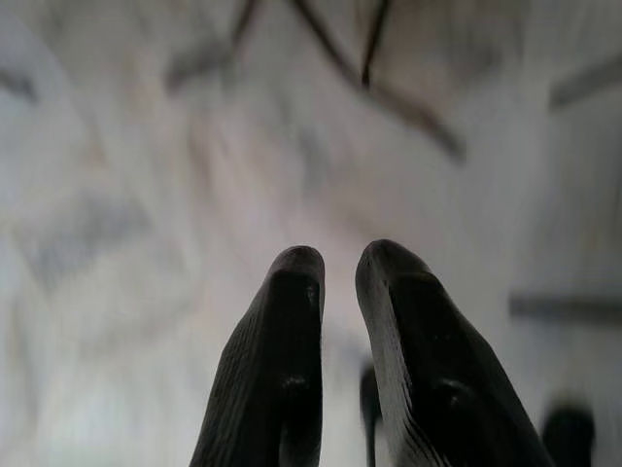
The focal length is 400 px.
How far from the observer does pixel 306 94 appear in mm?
830

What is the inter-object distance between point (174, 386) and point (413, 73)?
2.573 feet

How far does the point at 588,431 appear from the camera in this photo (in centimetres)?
60.6

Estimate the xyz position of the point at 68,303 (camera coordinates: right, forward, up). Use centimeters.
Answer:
(-48.5, 77.3, -13.2)

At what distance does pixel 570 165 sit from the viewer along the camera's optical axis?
0.817 meters

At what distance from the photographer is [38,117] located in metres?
0.881

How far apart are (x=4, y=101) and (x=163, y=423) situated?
819mm

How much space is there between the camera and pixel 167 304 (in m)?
0.750

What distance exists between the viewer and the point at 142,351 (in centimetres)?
73.3

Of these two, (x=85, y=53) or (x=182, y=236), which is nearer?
(x=182, y=236)

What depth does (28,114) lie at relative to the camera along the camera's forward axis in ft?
2.908

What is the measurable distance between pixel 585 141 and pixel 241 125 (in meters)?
0.727

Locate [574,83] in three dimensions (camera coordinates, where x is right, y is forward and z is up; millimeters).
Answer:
(557, 823, 326)

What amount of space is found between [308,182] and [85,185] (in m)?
0.475

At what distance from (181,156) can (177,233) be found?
16.6cm

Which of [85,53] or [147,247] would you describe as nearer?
[147,247]

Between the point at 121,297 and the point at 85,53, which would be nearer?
the point at 121,297

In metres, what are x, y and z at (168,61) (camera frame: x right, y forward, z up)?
(-0.329, 0.885, 0.397)

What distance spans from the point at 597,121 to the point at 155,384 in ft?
3.386

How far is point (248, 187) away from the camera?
2.582 feet

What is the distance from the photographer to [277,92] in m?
0.836
